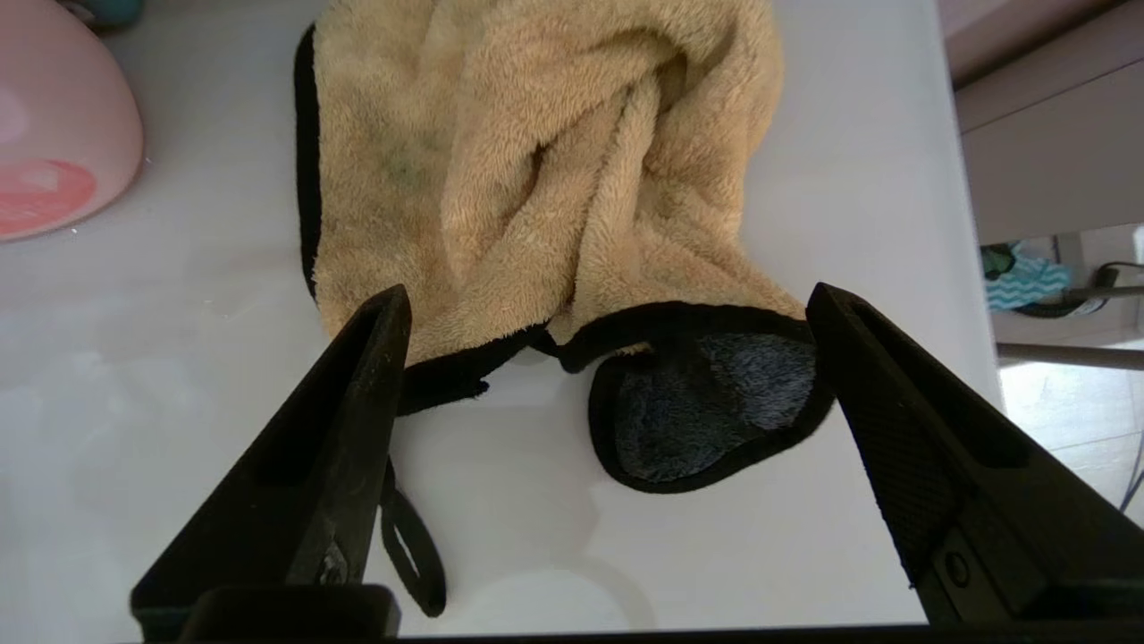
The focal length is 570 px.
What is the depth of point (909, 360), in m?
0.093
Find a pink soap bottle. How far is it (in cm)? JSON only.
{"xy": [69, 114], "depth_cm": 13.9}
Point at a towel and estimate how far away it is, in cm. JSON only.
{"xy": [530, 131], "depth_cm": 13.7}
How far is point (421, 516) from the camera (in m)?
0.184
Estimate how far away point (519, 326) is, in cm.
14.0
